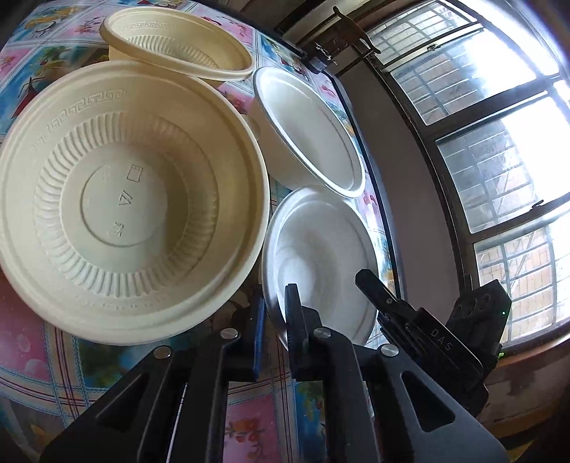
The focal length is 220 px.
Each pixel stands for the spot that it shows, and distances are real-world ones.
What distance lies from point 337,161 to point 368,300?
15.2cm

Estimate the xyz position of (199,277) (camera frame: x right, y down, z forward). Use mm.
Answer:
(-35, 21, 98)

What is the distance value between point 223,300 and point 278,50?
1.584 feet

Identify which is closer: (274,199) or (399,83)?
(274,199)

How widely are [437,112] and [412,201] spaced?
681mm

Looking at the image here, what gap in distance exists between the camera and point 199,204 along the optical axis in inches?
5.26

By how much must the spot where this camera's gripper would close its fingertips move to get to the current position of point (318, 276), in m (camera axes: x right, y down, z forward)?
(0.038, 0.002, 0.051)

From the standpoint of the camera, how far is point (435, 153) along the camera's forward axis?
877 mm

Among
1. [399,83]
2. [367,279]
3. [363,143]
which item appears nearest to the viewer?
[367,279]

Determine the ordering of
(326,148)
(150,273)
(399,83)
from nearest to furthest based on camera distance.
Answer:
1. (150,273)
2. (326,148)
3. (399,83)

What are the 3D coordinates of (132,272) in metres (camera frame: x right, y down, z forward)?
(-0.079, 0.022, 0.103)

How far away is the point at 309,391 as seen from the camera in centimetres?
15.3

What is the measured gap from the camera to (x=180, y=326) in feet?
0.23

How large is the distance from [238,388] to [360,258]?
143 millimetres

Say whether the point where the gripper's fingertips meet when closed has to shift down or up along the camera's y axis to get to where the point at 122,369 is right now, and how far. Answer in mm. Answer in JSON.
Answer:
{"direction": "down", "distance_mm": 39}

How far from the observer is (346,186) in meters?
0.20

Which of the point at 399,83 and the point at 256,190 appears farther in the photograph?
the point at 399,83

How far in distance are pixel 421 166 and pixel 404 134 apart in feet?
0.69

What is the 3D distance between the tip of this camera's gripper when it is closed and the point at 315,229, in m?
0.07

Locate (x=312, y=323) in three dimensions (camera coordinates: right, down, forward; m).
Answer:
(0.017, 0.039, 0.088)

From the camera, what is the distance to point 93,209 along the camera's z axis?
0.10 m

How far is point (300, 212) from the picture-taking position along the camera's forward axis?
15.7cm

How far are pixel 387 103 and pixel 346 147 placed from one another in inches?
46.65

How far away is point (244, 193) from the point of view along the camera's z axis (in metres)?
0.12

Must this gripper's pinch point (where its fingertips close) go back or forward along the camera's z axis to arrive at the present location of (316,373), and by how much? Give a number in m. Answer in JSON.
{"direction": "back", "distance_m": 0.066}

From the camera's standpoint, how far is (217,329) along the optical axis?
0.415 feet

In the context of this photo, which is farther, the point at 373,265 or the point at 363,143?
the point at 363,143
